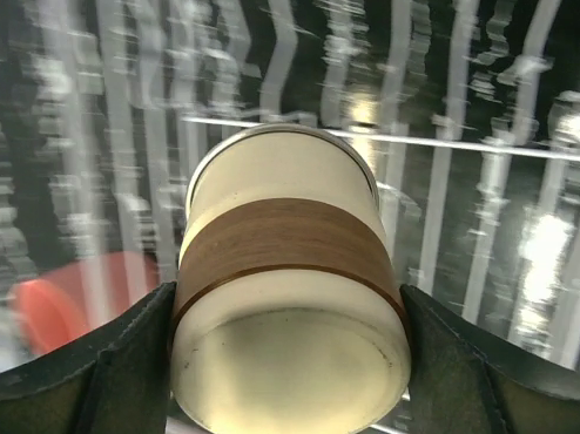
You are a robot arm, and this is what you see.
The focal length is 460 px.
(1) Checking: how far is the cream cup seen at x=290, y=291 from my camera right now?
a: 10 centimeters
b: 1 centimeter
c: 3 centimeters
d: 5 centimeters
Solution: a
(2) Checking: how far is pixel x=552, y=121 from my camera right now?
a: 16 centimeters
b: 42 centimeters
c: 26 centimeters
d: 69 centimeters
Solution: c
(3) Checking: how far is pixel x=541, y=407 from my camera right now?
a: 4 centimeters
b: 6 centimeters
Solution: b
